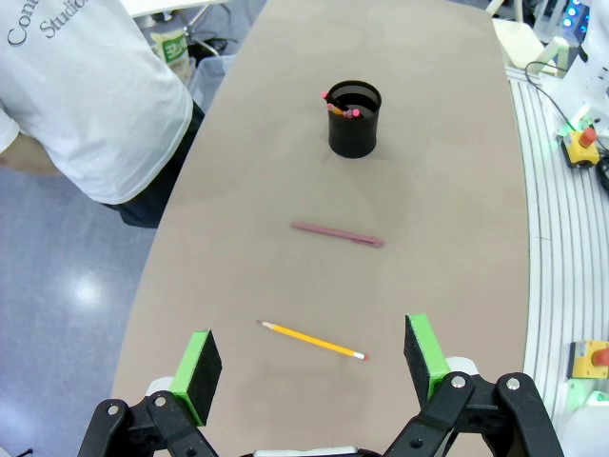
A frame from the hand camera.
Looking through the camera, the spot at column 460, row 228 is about 50.0 cm away.
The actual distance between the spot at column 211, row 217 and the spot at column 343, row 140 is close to 24.4 cm.
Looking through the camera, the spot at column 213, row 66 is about 180.1 cm away.
